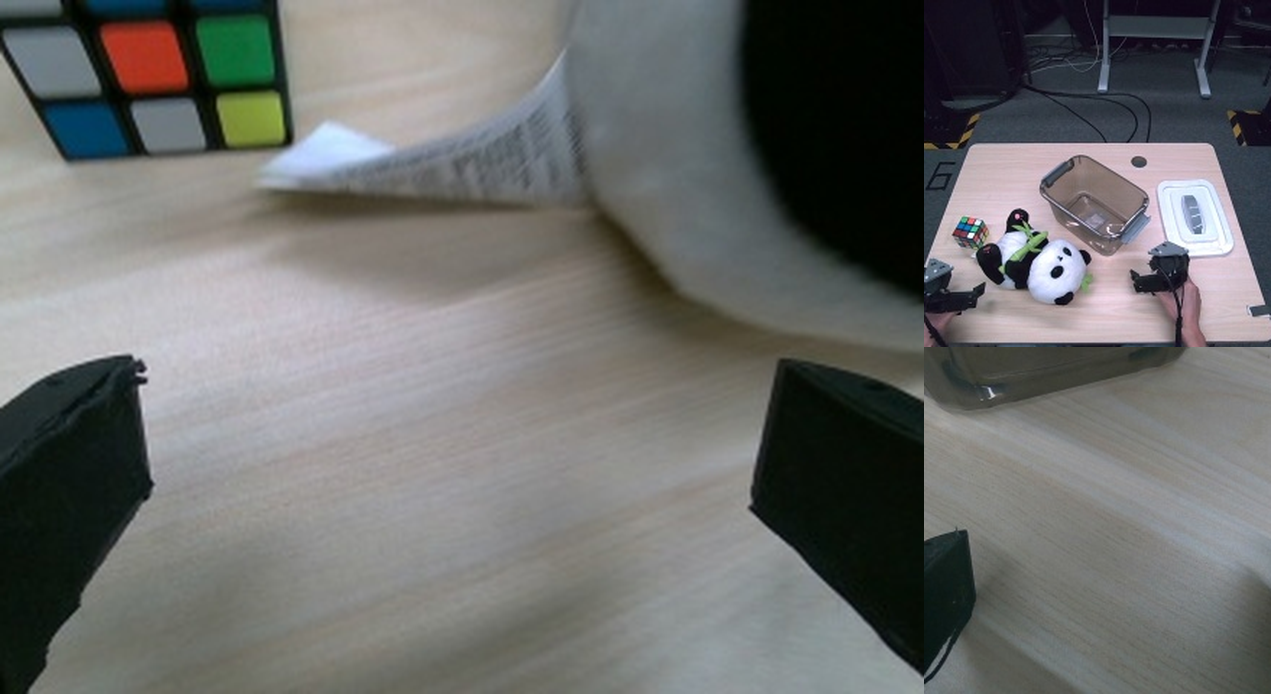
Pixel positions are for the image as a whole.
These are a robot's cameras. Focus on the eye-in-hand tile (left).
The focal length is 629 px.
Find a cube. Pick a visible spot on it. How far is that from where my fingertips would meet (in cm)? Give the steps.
Where the fingertips would meet: at (445, 389), depth ≈ 11.4 cm
Cube: at (145, 70), depth ≈ 13.2 cm
Ahead = object depth - fingertip depth = 13.2 - 11.4 = 1.8 cm
Right of the fingertips ≈ -6.2 cm
Down from the fingertips ≈ -6.6 cm
Distance = √(ahead² + right² + down²) = √(1.8² + (-6.2)² + (-6.6)²) = 9.2 cm
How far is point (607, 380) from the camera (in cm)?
13.3
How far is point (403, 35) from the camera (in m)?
0.179
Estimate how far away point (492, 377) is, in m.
0.132
